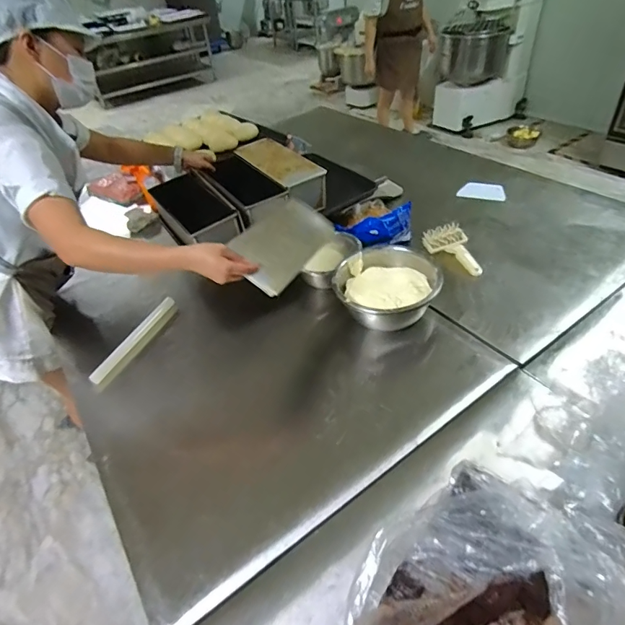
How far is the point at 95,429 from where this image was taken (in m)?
0.904

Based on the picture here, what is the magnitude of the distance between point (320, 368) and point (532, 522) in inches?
25.20

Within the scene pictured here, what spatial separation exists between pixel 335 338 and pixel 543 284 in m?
0.551

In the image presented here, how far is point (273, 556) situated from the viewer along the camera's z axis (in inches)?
26.52

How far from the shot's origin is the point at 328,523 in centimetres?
70.1

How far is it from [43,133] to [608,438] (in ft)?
4.051

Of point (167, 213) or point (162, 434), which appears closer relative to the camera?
point (162, 434)

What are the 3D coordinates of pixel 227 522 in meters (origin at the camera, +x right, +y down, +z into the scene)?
(-0.145, 0.357, 0.717)

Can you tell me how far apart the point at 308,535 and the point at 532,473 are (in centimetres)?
41.3

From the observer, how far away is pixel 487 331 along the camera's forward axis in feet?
3.210

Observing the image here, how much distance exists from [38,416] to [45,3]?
1.789 metres

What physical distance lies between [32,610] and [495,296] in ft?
5.655

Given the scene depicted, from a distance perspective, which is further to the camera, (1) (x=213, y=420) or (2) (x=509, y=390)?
(1) (x=213, y=420)

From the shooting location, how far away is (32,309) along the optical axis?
1097 millimetres

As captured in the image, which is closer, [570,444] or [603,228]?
[570,444]

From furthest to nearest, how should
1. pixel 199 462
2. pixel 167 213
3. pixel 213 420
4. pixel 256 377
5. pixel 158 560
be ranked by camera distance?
pixel 167 213
pixel 256 377
pixel 213 420
pixel 199 462
pixel 158 560

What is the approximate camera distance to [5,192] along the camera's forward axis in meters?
0.859

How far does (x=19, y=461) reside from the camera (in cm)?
179.1

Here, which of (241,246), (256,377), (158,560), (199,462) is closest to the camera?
(158,560)

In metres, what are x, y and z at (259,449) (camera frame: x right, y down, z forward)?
(-0.122, 0.317, 0.971)

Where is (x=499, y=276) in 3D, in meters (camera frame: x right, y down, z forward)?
(0.497, -0.095, 1.118)

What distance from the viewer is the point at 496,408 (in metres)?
0.820

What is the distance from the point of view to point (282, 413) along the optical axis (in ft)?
3.467
